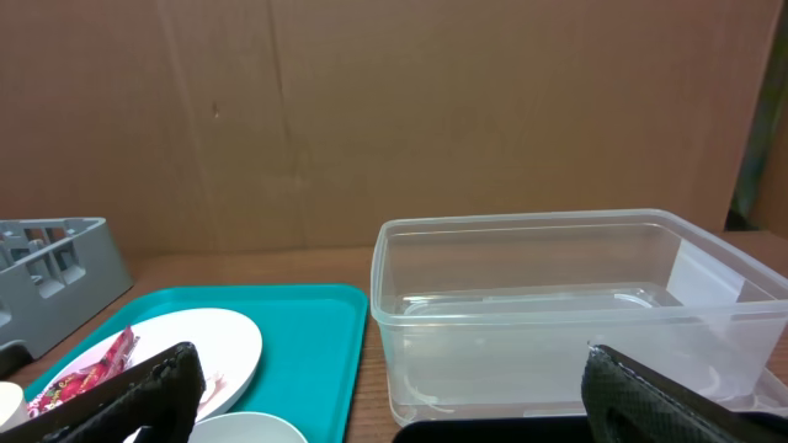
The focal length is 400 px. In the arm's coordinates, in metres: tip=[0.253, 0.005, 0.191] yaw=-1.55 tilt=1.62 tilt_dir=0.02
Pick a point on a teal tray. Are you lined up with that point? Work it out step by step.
Teal tray: at (308, 332)
Going straight down, the gripper lands: below the picture
Error right in the picture ≈ -0.106 m
Error up in the picture ≈ 0.287 m
Picture right, in the arm's axes = (cos(yaw), sin(yaw)) = (cos(-1.55), sin(-1.55)) = (0.021, -1.000)
Picture up, in the arm's axes = (-sin(yaw), cos(yaw)) = (1.000, 0.021)
Move = error right * picture right + error up * picture up = -0.106 * (0.021, -1.000) + 0.287 * (1.000, 0.021) = (0.285, 0.112) m
Target = tip + move = (0.253, 0.005) + (0.285, 0.112) = (0.538, 0.117) m
Length of the move = sqrt(0.285^2 + 0.112^2) = 0.306 m
Lined up (within 0.02 m)? 0.306 >= 0.02, so no
